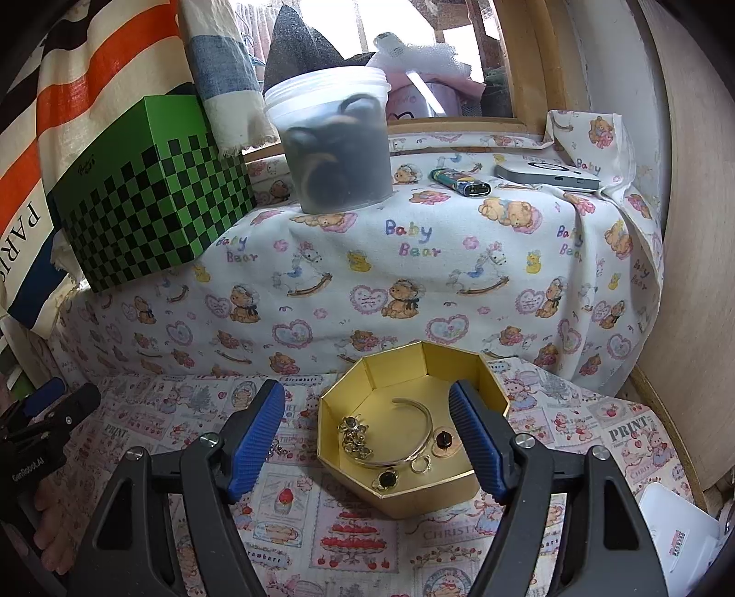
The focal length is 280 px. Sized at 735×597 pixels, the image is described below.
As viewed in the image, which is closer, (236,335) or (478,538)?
(478,538)

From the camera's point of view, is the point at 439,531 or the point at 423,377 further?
the point at 423,377

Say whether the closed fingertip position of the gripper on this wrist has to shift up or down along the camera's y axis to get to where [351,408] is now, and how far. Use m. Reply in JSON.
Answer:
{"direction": "down", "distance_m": 0.043}

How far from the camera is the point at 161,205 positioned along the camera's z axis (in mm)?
150

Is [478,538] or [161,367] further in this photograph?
[161,367]

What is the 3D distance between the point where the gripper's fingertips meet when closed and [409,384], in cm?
11.4

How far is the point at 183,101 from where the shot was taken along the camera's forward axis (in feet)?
0.454

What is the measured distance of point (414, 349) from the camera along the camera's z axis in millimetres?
222

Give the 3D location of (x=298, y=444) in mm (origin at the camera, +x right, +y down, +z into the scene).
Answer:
(-54, 107, 200)

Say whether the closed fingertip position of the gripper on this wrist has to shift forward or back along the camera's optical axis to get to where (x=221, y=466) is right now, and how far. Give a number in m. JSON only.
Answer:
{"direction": "back", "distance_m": 0.065}

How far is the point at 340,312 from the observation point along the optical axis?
0.226 meters

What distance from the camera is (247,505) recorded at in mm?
154

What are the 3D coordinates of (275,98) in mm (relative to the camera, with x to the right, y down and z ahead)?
(-63, -145, 145)

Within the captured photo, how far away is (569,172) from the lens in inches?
7.14

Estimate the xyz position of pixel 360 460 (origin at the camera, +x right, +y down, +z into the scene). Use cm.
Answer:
(-0.5, 10.4, 17.6)

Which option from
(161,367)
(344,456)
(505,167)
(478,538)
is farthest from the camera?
(161,367)

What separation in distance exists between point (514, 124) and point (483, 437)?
35.1 centimetres

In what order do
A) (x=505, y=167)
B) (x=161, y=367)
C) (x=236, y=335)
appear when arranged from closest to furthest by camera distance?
(x=505, y=167) < (x=236, y=335) < (x=161, y=367)

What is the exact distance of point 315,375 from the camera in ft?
0.852

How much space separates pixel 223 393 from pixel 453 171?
12.14 inches

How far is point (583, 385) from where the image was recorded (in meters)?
0.262

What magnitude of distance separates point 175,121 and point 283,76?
354mm

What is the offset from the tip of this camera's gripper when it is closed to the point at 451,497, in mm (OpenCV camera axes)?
(46, 70, 0)

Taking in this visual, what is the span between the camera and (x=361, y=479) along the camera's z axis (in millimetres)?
167

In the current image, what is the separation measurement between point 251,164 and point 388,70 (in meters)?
0.215

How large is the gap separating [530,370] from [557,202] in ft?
0.491

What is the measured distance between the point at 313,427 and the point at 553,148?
38.5 cm
